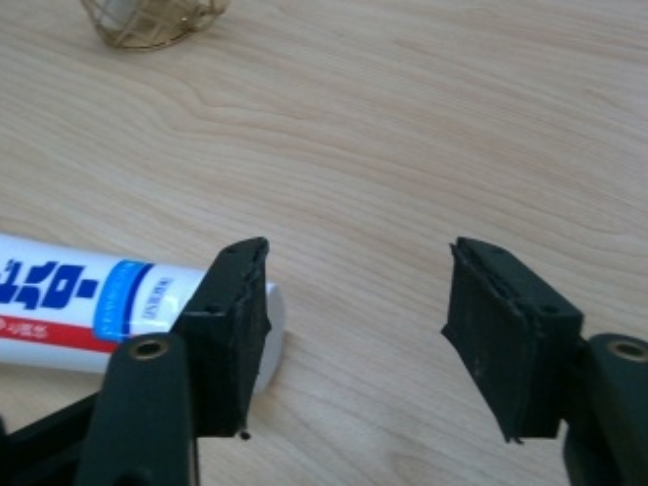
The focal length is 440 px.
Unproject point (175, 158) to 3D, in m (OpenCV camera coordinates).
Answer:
(-0.078, -0.044, 0.229)

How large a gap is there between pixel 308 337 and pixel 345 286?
26mm

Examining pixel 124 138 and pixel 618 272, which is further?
pixel 124 138

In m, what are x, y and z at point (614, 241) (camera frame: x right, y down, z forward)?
(0.126, 0.000, 0.190)

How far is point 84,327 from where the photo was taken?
142 millimetres

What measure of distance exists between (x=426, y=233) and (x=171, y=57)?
204 mm

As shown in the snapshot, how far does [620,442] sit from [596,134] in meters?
0.218

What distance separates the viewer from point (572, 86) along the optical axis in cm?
25.0

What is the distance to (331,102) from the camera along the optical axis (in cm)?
25.0

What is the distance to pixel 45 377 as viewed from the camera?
0.166m

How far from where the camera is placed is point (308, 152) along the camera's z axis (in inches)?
8.98

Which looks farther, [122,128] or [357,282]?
[122,128]

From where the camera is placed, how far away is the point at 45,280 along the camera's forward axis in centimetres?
15.5

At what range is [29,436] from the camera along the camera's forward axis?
0.199 ft

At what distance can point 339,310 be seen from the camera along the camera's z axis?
0.580ft

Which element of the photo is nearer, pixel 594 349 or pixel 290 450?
pixel 594 349

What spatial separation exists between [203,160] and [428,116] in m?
0.123

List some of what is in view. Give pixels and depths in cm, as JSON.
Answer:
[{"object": "mug", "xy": [154, 23], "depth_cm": 27.6}]
